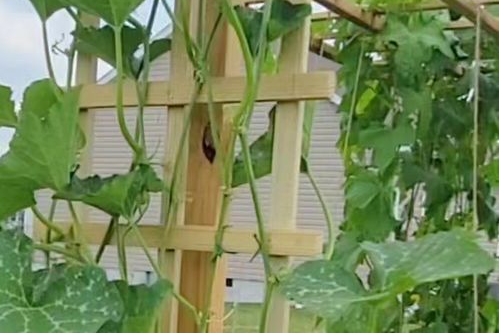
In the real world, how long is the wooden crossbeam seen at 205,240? 0.47 m
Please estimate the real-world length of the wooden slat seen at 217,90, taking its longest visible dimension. 0.46 m
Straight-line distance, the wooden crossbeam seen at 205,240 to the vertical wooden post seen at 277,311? 0.21 m
